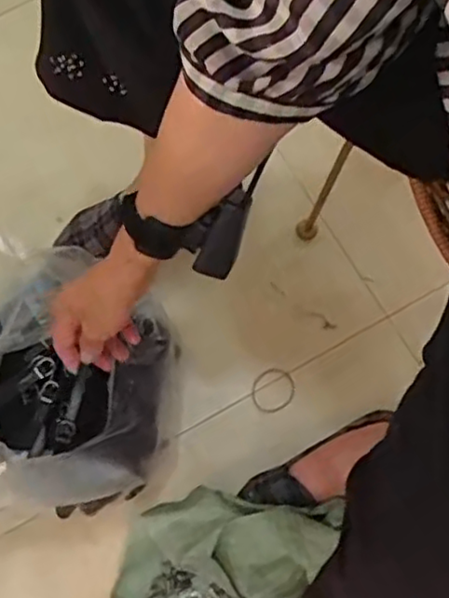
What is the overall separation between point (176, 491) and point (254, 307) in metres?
0.225

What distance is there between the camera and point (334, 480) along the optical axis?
0.666 meters

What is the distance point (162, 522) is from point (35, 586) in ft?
0.534

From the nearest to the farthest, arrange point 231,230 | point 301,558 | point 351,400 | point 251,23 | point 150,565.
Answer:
point 251,23
point 231,230
point 301,558
point 150,565
point 351,400

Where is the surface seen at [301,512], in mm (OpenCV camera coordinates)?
(75, 208, 660)

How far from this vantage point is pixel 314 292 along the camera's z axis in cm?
79.1

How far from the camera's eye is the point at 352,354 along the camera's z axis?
777 mm

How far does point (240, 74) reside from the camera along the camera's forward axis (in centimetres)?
39.0

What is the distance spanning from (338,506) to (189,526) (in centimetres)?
14.7

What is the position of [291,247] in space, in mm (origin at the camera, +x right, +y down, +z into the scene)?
(79, -62, 801)

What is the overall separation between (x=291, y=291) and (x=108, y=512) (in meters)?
0.321

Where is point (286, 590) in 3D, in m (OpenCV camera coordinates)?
(0.060, 0.283, 0.658)

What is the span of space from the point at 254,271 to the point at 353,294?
0.118 meters

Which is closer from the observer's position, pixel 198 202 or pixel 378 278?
pixel 198 202

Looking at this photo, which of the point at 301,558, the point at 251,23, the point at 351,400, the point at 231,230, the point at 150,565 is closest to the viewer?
the point at 251,23

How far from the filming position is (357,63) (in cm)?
38.2

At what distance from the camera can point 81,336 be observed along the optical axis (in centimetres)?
59.6

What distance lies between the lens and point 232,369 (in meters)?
0.772

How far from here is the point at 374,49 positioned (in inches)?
14.80

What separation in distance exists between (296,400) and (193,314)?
153 millimetres

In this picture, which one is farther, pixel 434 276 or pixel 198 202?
pixel 434 276

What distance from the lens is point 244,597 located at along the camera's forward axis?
0.667 metres

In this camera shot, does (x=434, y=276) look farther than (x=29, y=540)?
Yes
